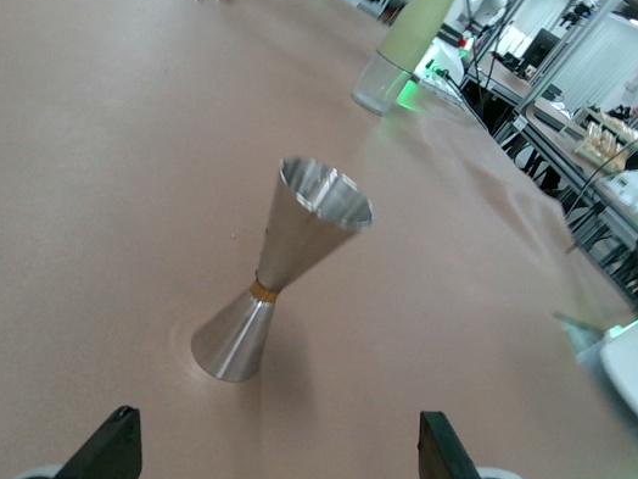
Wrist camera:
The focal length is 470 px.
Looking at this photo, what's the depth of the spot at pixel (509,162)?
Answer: ~108.7 centimeters
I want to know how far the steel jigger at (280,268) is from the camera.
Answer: ~22.3 centimeters
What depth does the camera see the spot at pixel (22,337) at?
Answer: ~20.8 centimeters
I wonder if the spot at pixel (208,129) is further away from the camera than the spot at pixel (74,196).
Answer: yes
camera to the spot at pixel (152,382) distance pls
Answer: ~22.5 centimeters
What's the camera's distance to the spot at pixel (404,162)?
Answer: ~68.1 centimeters
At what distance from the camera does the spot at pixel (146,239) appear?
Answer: ~29.6 centimeters
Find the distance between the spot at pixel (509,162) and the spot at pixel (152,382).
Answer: ~103.5 centimeters
